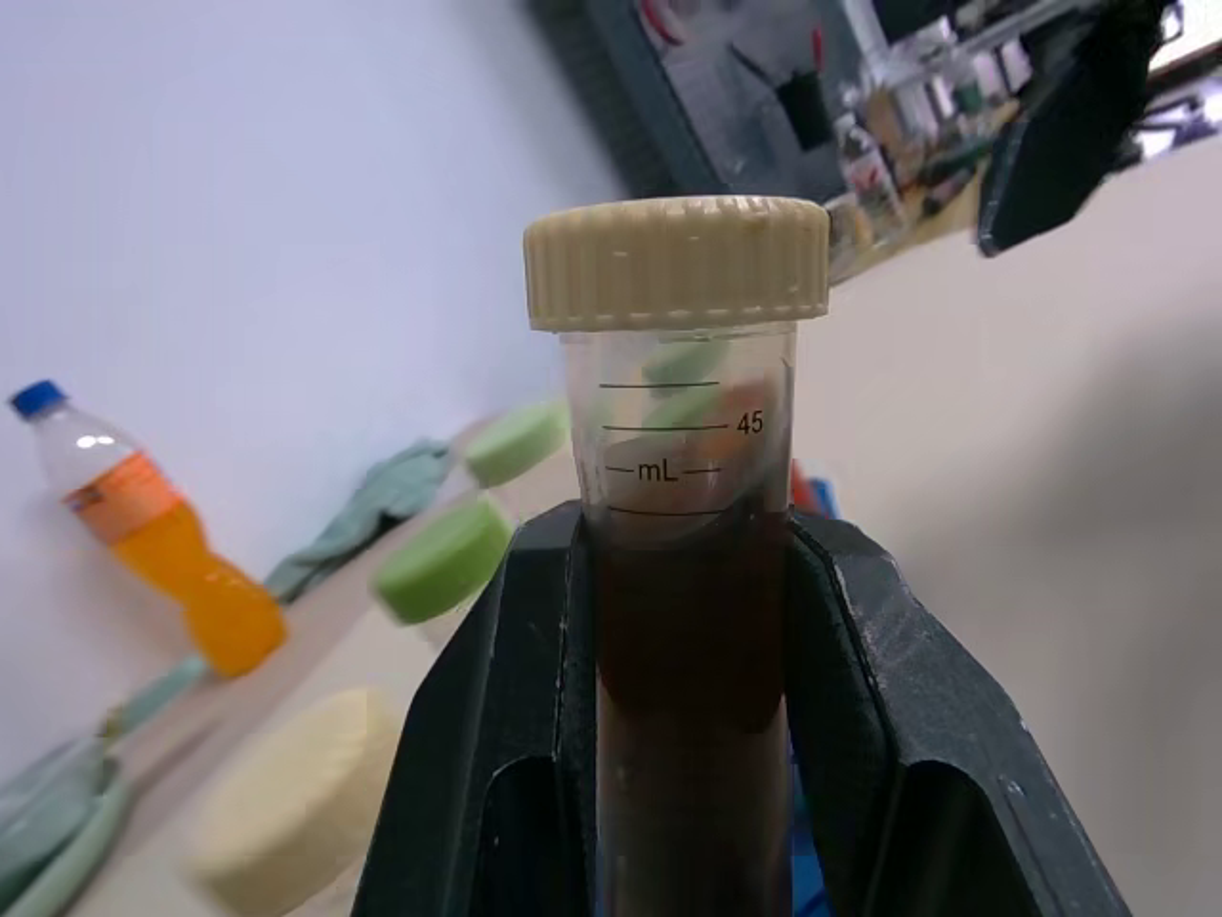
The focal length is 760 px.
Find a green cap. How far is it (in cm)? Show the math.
Location: (455, 553)
Edge pixels: (385, 602), (507, 521)
Span in the image = √((507 - 385)² + (602 - 521)²) = 146 px
Actual span ≈ 3.4 cm
Distance from the camera = focal length · actual span / span in the image = 760 · 3.4 / 146 = 17.7 cm
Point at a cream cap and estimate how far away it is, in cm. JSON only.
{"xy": [669, 262], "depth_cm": 7.0}
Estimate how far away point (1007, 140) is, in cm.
17.3
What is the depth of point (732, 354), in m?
0.07
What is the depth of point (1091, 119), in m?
0.18
